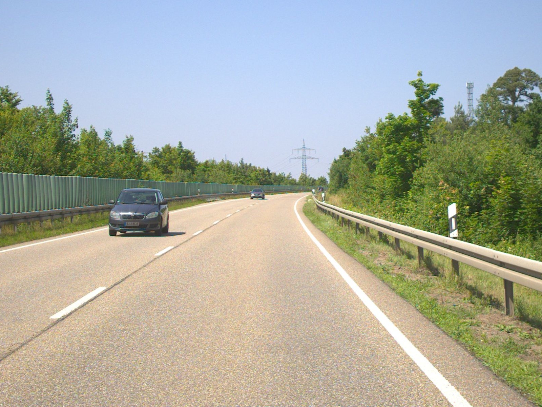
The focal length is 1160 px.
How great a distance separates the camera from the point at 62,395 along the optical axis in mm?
8443

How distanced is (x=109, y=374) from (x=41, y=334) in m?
2.60

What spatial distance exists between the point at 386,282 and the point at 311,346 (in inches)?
298

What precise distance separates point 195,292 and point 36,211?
21425mm

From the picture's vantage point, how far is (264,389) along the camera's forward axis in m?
8.77

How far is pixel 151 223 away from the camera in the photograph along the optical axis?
3696cm

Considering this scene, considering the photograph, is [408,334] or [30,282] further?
[30,282]

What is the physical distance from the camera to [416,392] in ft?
28.5

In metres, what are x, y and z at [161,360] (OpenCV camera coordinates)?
(-0.98, 1.38, 10.30)

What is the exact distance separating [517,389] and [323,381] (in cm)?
152

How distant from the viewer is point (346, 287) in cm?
1785

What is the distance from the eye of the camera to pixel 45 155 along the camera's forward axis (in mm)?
52695

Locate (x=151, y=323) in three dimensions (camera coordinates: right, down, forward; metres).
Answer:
(-1.35, 1.34, 13.10)

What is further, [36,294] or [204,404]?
[36,294]

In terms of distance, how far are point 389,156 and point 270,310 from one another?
50.8 meters

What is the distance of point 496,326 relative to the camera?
44.2ft

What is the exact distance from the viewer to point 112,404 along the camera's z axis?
819 cm

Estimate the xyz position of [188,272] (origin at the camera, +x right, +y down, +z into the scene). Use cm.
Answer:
(-145, 121, 2043)

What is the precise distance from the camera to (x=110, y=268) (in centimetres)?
2123

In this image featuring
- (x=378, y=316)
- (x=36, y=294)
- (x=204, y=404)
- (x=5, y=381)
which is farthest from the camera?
(x=36, y=294)

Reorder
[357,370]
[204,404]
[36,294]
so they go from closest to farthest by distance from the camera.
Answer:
[204,404] → [357,370] → [36,294]

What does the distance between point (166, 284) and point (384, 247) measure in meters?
11.7

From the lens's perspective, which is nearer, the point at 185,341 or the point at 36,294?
the point at 185,341
